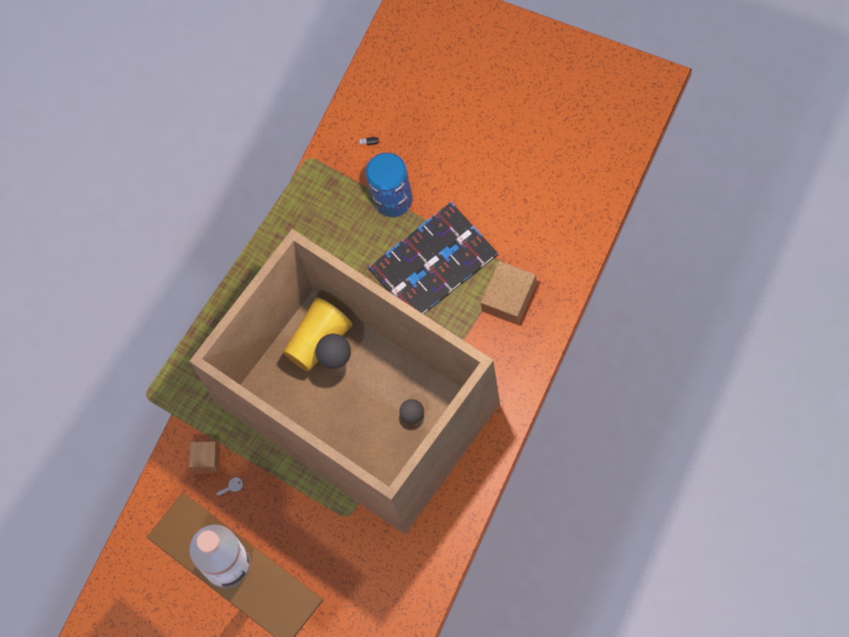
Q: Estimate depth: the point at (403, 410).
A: Around 3.07 metres
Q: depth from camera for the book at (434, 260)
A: Around 3.19 metres
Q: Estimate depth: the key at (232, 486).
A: Around 3.09 metres
